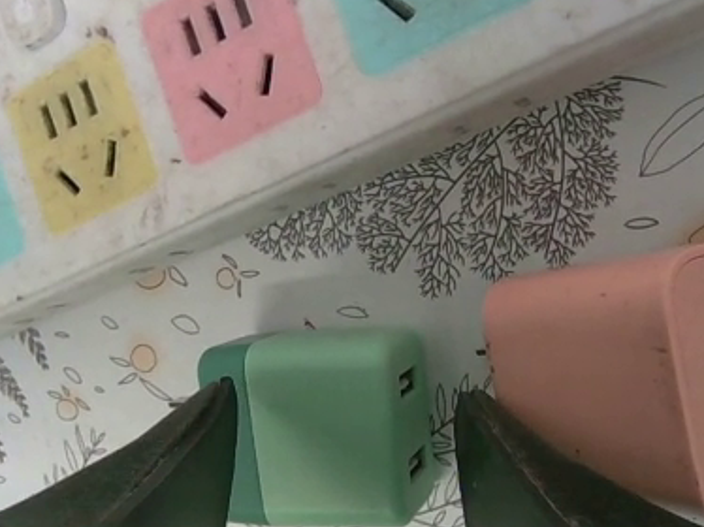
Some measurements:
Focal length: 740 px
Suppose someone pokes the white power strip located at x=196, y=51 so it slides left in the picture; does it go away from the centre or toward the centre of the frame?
away from the centre

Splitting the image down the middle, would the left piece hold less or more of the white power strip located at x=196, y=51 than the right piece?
more

